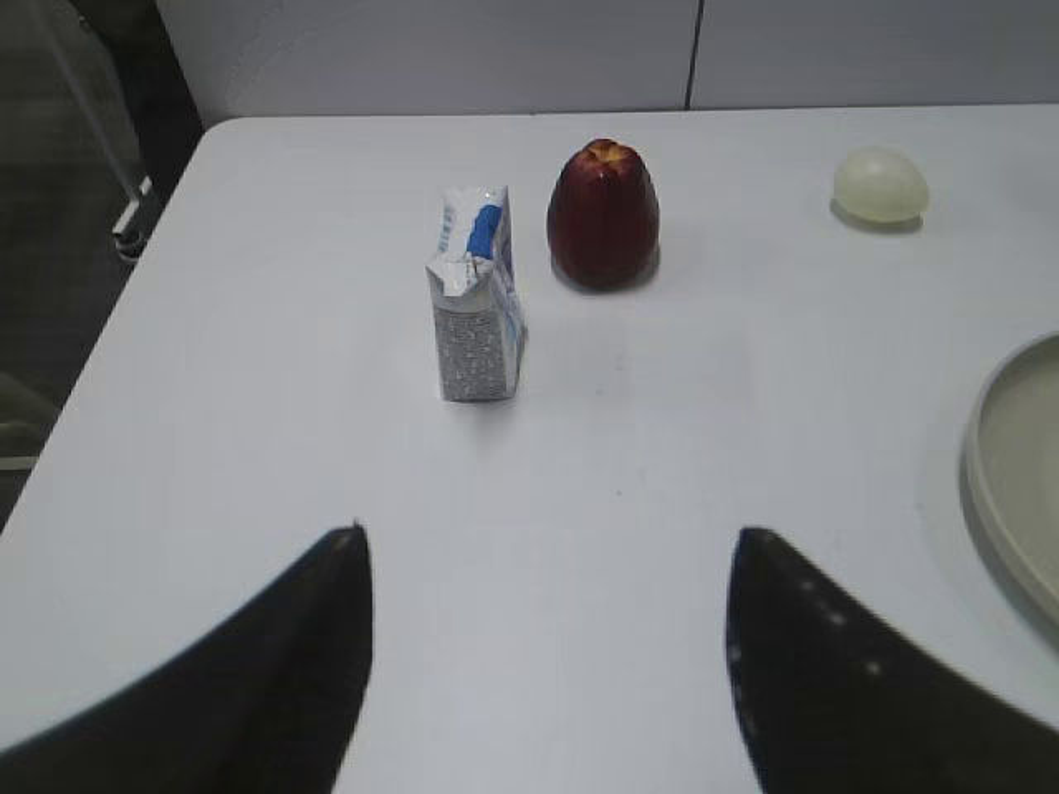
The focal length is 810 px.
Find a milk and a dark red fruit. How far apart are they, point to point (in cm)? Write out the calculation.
Milk: at (479, 298), depth: about 36.9 cm
Dark red fruit: at (604, 212), depth: about 43.2 cm
Difference across the image: about 8.1 cm
Depth difference = 43.2 - 36.9 = 6.3 cm
Total distance = sqrt(difference across the image^2 + depth difference^2) = sqrt(8.1^2 + 6.3^2) = 10.3 cm
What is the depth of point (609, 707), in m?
0.321
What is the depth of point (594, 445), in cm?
39.6
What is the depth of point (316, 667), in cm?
9.5
